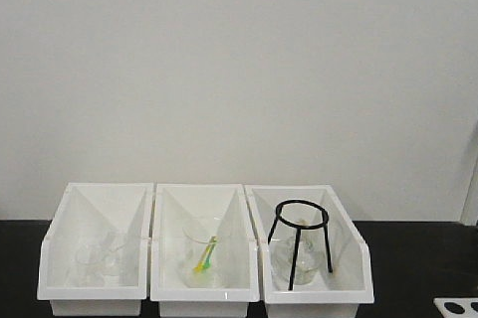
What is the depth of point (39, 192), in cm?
95.0
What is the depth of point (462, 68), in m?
0.852
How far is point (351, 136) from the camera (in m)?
0.906
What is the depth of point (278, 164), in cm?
92.4
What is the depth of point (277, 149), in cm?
90.9
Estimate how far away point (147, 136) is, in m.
0.907
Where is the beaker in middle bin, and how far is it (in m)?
(201, 238), 0.894 m
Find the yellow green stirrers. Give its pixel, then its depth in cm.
(204, 263), 80.7 cm
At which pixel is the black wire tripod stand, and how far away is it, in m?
(326, 212), 0.841 m
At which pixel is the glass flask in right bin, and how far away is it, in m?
(307, 269), 0.813 m
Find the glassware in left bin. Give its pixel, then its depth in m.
(92, 265), 0.824 m
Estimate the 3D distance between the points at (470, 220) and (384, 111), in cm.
28.4
